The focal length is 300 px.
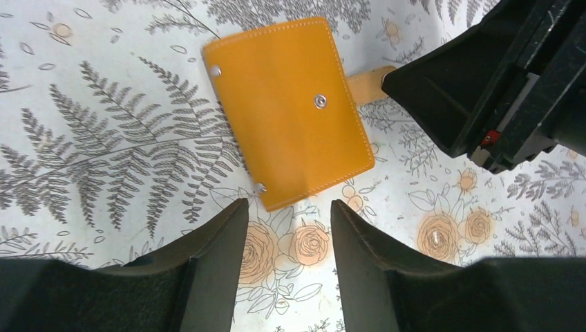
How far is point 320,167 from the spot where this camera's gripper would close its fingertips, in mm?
46

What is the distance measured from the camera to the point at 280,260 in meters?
0.188

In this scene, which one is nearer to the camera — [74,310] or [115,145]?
[74,310]

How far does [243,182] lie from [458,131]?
12.6 cm

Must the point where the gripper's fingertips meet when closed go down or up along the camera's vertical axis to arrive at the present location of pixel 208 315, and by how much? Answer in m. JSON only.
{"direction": "down", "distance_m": 0.022}

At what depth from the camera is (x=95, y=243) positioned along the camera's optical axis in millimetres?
157

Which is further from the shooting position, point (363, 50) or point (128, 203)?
point (363, 50)

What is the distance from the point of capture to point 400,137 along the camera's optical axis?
0.221m

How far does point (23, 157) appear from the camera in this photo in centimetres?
15.0

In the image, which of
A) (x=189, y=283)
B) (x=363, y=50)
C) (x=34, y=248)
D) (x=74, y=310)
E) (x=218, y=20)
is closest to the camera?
(x=74, y=310)

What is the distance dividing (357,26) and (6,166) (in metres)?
0.226

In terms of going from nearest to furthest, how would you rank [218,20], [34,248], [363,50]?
[34,248]
[218,20]
[363,50]

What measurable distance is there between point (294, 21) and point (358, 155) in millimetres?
95

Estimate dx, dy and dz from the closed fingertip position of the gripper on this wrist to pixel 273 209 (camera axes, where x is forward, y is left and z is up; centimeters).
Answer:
(3.4, 1.0, -0.6)

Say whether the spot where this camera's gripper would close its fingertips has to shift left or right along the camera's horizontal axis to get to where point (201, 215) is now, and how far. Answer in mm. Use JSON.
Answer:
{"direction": "left", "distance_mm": 53}

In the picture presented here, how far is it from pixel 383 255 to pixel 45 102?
181 millimetres

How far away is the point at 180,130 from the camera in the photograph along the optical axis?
0.571ft

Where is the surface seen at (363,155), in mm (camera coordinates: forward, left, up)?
(195, -45, 9)

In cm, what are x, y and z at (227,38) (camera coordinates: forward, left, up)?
(17.5, 4.0, 7.7)

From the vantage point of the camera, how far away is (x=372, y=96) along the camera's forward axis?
21.3 centimetres

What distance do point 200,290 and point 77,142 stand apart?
5.19 inches

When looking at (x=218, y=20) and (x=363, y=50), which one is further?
(x=363, y=50)

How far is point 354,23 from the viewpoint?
215 millimetres

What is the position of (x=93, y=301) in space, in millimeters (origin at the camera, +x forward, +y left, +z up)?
(40, 27, -18)

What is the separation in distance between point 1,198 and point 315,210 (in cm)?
16.8

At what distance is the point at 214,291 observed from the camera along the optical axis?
88mm

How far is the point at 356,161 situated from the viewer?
193 mm
